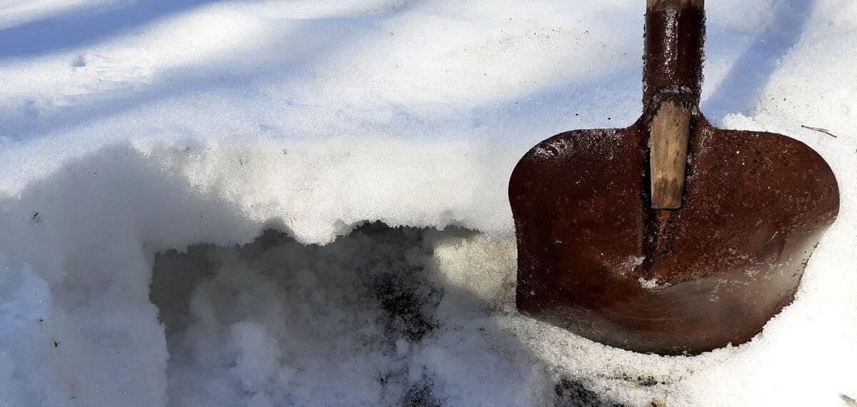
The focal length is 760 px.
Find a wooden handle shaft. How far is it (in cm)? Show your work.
Position in the image: (668, 154)
Edges: (665, 208), (673, 102)
Span in pixels = √((673 - 665)² + (208 - 102)²) = 106 px
Real span ≈ 8.0 cm
Depth = focal length × real span / span in pixels = 760 × 8.0 / 106 = 57.4 cm
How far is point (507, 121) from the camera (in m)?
0.718
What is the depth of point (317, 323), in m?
0.732
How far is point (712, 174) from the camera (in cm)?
58.6
